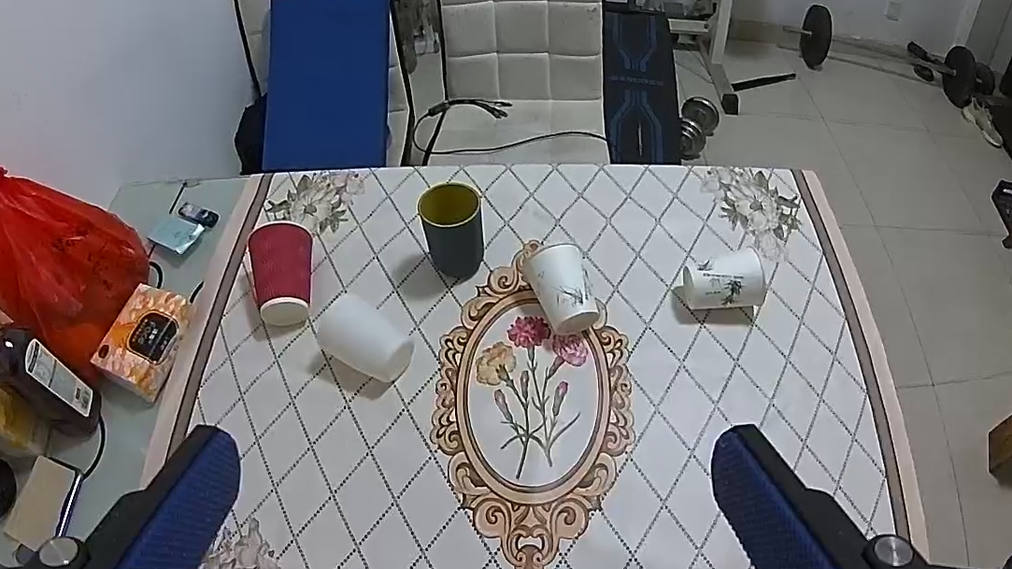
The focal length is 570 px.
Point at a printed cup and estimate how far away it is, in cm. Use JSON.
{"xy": [723, 280], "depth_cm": 63.4}
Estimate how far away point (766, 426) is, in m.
0.573
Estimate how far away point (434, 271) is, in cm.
75.3
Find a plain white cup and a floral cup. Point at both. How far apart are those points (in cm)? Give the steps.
Plain white cup: pixel (365, 338), depth ~ 62.6 cm
Floral cup: pixel (563, 287), depth ~ 65.1 cm
Gap across the image ~ 22.9 cm
Depth gap = 65.1 - 62.6 = 2.5 cm
Straight-line distance = sqrt(gap across the image**2 + depth gap**2) = sqrt(22.9**2 + 2.5**2) = 23.0 cm
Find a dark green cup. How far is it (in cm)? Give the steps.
Position in the image: (449, 231)
Opposite edges: (447, 182), (455, 280)
Size in pixels = sqrt((455 - 447)**2 + (280 - 182)**2) = 98 px
Real size ~ 12.5 cm
Distance from the camera = focal length * real size / size in pixels = 570 * 12.5 / 98 = 72.7 cm
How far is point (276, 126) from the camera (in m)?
1.304
